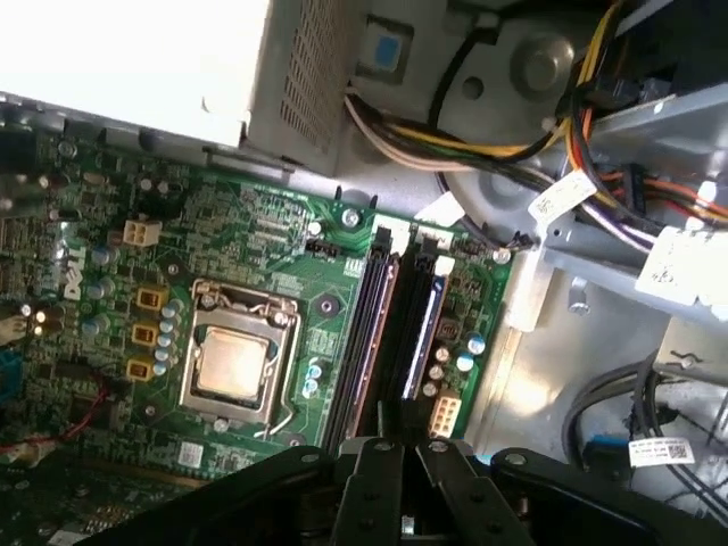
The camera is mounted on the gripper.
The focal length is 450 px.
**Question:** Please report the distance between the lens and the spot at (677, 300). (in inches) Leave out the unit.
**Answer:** 4.4

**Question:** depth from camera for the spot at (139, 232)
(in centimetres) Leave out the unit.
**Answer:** 19.9

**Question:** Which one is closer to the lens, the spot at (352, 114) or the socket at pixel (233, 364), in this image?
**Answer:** spot at (352, 114)

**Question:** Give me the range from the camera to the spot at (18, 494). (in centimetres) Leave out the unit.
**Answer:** 20.0

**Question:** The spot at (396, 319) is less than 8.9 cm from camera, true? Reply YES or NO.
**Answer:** NO

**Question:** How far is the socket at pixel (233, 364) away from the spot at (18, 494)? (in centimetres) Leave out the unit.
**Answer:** 10.9

